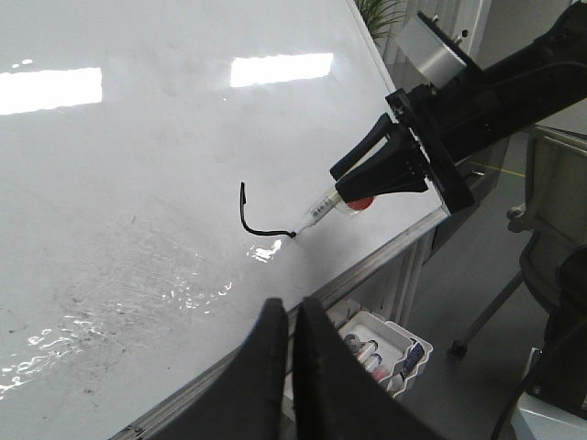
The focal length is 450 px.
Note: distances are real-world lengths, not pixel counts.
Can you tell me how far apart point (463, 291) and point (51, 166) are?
201.9 centimetres

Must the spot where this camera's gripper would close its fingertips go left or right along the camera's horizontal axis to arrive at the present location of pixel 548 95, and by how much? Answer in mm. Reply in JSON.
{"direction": "right", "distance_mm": 175}

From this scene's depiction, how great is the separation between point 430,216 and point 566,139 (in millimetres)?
634

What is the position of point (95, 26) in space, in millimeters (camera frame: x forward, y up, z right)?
(360, 138, -156)

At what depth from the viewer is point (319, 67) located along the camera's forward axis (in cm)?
57.5

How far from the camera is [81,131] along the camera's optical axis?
322 millimetres

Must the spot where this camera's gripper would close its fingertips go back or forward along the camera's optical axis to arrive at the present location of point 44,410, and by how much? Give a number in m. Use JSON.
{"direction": "forward", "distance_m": 0.136}

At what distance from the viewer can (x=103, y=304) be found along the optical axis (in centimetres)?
29.4

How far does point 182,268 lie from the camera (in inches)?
13.46

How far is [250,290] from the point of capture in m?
0.380

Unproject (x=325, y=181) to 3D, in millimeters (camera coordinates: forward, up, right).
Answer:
(502, 23, 34)

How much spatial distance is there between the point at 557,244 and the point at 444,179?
1.072 meters

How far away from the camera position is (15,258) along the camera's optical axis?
0.268m

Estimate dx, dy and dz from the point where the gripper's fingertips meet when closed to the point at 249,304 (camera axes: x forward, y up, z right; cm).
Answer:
(25.8, -5.3, -3.6)

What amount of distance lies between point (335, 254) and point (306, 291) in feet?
0.206

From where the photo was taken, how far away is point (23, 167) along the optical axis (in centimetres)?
28.7

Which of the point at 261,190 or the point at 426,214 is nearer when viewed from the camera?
the point at 261,190

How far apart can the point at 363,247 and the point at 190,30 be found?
0.289 m

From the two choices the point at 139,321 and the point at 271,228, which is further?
the point at 271,228

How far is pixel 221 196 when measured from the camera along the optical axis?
1.284 feet

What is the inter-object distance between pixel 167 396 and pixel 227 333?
6.5 centimetres

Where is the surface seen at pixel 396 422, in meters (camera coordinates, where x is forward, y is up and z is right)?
(0.065, -0.031, 0.015)

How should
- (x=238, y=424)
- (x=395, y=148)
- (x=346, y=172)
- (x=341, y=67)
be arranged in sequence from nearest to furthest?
1. (x=238, y=424)
2. (x=395, y=148)
3. (x=346, y=172)
4. (x=341, y=67)

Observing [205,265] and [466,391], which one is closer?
[205,265]

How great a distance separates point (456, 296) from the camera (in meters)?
1.996

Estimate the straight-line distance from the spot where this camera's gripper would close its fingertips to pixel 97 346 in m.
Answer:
0.214

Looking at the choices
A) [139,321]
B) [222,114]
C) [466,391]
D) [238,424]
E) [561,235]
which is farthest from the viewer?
[466,391]
